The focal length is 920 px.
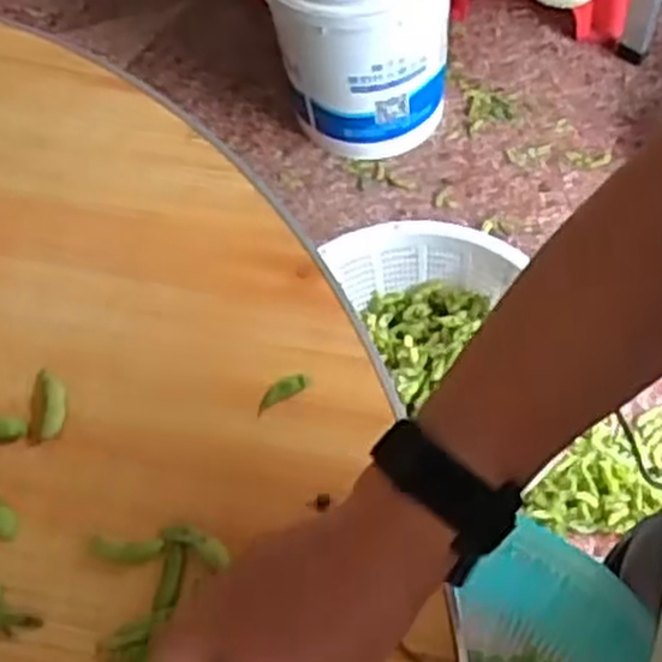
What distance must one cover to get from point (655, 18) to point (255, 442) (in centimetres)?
145.9

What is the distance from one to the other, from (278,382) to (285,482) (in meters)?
0.060

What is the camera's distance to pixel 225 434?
53.2 cm

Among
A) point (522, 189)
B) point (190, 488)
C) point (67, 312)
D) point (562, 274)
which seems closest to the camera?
point (562, 274)

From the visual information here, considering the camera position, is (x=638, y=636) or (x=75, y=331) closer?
(x=75, y=331)

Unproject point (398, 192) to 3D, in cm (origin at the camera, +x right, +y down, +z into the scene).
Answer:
(11.6, -23.8, 156.2)

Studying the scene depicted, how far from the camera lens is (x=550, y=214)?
1.480 metres

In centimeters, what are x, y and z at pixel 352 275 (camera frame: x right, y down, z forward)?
(3.1, -7.7, 126.1)

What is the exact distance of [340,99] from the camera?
1.460m

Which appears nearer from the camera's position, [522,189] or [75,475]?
[75,475]

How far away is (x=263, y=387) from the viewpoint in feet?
1.777

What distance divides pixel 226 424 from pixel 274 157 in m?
1.140

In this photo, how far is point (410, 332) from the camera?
1257 mm

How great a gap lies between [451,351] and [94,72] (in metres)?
0.650

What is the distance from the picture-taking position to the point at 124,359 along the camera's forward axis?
0.557m

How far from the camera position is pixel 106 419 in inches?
21.18

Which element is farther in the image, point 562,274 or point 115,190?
point 115,190

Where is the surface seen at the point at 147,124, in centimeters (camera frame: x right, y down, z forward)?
(-12.7, -14.5, 64.6)

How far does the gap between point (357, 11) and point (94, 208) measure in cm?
77.0

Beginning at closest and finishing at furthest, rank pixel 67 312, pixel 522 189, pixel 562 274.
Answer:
pixel 562 274
pixel 67 312
pixel 522 189

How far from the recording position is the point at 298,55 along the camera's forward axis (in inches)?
55.30

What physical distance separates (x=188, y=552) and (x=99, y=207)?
255mm

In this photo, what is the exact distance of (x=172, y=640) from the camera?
39.4 cm
